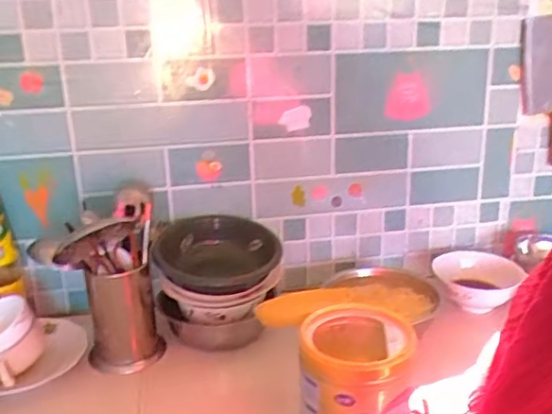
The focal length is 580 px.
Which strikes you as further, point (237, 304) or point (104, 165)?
point (104, 165)

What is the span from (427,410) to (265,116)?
2.114ft

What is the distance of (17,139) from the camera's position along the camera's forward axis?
100.0 centimetres

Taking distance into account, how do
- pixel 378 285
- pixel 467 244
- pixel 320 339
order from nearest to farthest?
pixel 320 339 → pixel 378 285 → pixel 467 244

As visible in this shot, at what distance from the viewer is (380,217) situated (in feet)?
3.408

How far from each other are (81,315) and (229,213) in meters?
0.331

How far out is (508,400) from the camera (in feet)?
0.850

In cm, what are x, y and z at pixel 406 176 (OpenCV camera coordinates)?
(22.8, -5.3, 101.0)

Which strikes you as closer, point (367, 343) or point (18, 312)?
point (367, 343)

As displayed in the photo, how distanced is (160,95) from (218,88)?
3.63 inches

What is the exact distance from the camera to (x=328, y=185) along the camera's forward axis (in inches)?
39.26

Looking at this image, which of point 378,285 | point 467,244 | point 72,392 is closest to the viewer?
point 72,392

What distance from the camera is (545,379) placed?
242 mm

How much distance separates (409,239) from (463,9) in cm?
40.3

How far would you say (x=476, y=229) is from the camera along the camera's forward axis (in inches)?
42.19

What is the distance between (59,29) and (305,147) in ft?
1.551

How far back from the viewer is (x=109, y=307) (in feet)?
2.942

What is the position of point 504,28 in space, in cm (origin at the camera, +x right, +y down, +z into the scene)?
(37.0, -28.8, 92.9)

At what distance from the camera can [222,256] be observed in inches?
38.87

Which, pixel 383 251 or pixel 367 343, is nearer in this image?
pixel 367 343

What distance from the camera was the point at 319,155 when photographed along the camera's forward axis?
0.989m

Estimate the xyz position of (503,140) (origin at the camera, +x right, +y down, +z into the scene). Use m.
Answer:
(0.399, -0.117, 1.011)

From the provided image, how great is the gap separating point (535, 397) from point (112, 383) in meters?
0.744
